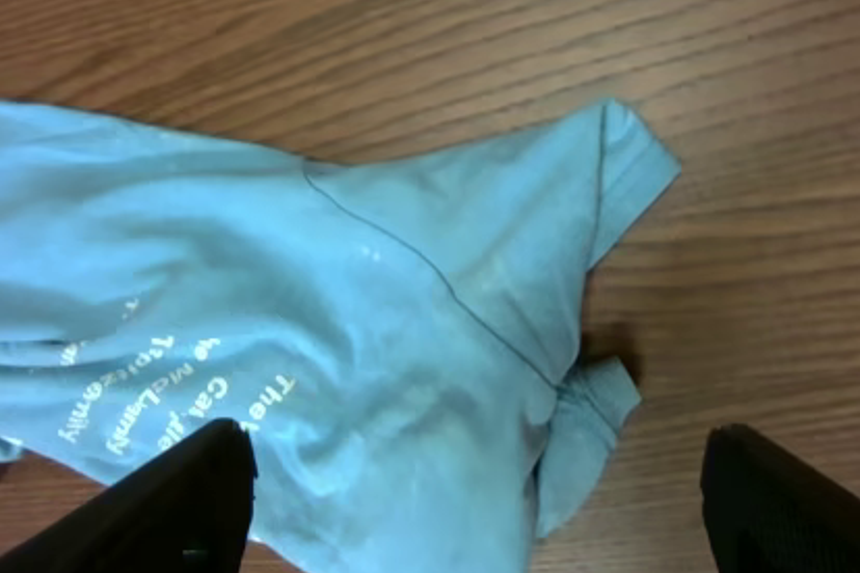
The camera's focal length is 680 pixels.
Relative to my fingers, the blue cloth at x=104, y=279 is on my left.
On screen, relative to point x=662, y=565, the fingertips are higher.
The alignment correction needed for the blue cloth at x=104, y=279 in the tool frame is 6.3 inches left and 2.9 inches down.
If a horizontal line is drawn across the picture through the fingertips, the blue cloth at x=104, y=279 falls above it.
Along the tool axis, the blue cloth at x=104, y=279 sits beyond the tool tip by 6.9 inches.
